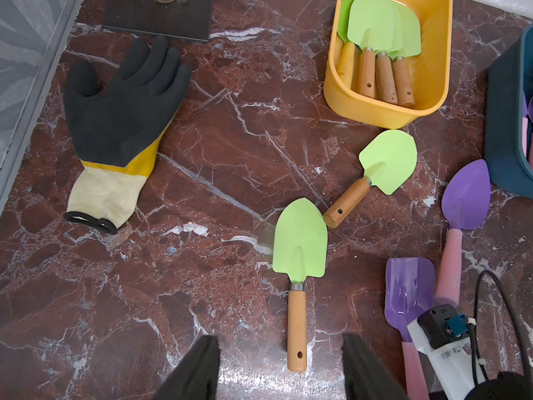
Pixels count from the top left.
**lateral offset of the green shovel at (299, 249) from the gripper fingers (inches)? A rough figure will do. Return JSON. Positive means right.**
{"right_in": 1}

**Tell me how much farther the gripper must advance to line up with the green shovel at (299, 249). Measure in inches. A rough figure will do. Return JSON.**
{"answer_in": 8}

